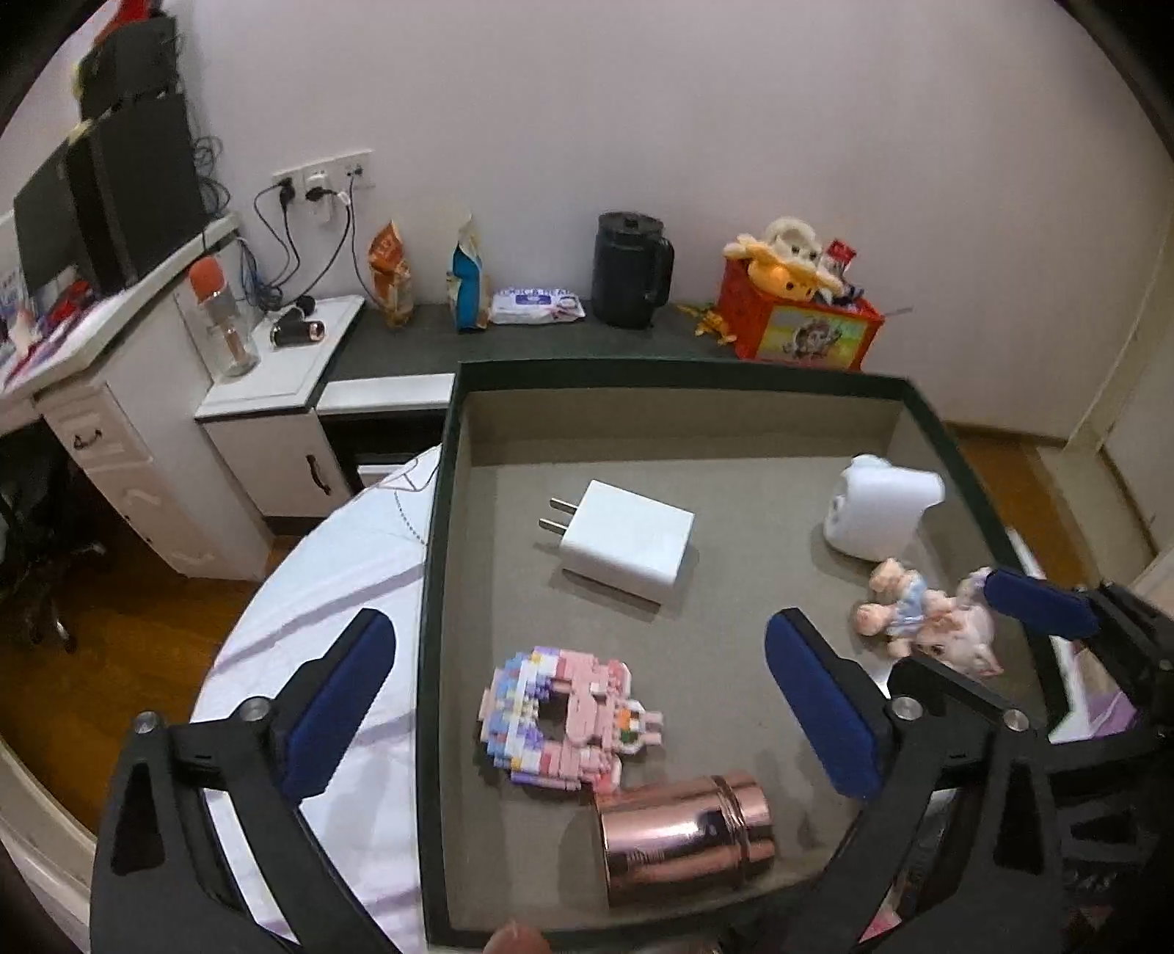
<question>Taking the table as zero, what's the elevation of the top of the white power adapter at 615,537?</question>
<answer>24 mm.</answer>
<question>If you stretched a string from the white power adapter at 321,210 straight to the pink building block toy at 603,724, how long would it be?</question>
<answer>1062 mm.</answer>
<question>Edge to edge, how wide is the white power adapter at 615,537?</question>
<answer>51 mm.</answer>
